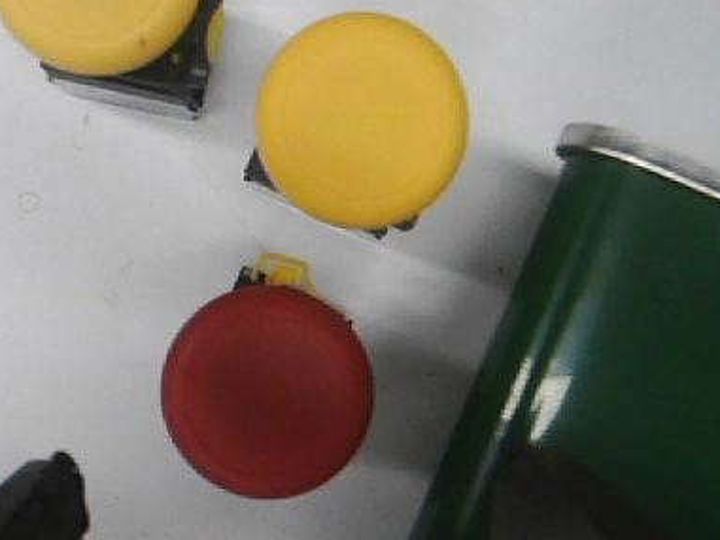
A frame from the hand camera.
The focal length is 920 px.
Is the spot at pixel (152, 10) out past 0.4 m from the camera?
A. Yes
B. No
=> B. No
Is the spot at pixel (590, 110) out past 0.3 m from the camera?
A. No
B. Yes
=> A. No
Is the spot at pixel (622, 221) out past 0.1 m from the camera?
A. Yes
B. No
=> A. Yes
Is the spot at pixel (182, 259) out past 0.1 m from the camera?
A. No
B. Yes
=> B. Yes
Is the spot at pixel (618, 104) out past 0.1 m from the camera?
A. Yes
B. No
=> A. Yes
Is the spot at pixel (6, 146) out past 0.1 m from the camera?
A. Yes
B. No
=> A. Yes
